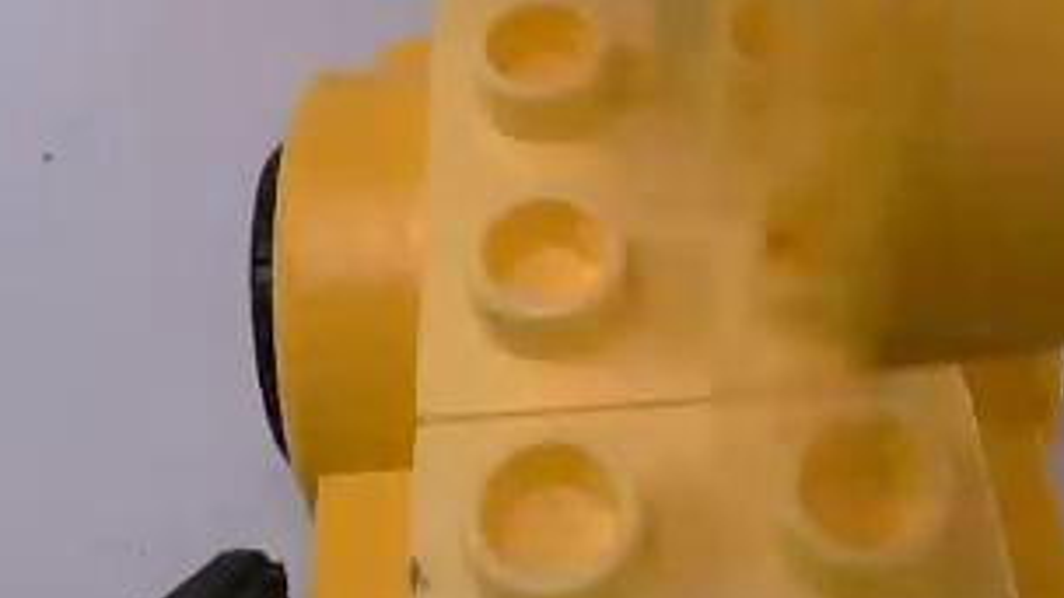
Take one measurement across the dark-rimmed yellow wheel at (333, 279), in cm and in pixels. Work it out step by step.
Real size ~ 2.6 cm
Endpoints: (326, 474), (342, 76)
Size in the image = sqrt((342 - 326)**2 + (474 - 76)**2) = 398 px
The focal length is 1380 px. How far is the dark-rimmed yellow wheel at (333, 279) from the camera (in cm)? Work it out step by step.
Depth = focal length * real size / size in the image = 1380 * 2.6 / 398 = 9.0 cm
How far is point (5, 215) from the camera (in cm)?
13.2
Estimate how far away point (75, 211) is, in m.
0.13
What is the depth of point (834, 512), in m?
0.07
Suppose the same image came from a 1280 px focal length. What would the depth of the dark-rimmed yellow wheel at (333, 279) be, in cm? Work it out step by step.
Depth = focal length * real size / size in the image = 1280 * 2.6 / 398 = 8.4 cm
